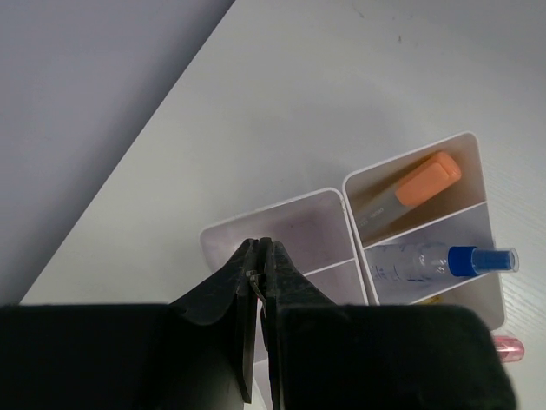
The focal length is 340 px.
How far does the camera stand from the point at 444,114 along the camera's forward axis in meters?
0.355

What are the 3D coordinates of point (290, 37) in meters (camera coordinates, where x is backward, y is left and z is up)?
(-0.374, -0.019, 0.184)

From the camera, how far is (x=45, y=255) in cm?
35.6

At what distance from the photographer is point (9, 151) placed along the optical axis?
0.903 ft

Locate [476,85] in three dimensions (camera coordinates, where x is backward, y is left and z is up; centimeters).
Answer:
(-35.8, -21.7, 12.7)

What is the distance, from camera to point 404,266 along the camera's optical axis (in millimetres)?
273

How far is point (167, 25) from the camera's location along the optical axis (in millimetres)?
352

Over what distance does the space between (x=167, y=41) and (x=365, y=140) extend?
9.29 inches

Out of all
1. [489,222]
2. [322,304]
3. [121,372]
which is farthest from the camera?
[489,222]

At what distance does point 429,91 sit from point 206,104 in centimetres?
23.8

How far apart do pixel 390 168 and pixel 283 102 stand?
0.169 m

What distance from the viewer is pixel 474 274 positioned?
237 mm

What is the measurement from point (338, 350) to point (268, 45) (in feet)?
1.282

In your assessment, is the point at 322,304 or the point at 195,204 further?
the point at 195,204

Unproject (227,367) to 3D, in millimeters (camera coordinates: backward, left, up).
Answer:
(-63, 8, -30)

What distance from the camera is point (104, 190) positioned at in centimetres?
35.5

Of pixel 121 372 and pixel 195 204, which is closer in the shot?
pixel 121 372

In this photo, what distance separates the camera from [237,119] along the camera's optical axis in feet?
1.186

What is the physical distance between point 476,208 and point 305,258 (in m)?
0.152

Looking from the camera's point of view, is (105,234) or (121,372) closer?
(121,372)

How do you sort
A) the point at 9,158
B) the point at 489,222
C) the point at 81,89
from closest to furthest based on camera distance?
the point at 489,222, the point at 9,158, the point at 81,89

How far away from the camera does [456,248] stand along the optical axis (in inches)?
9.73

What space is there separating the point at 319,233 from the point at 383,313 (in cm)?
29.7
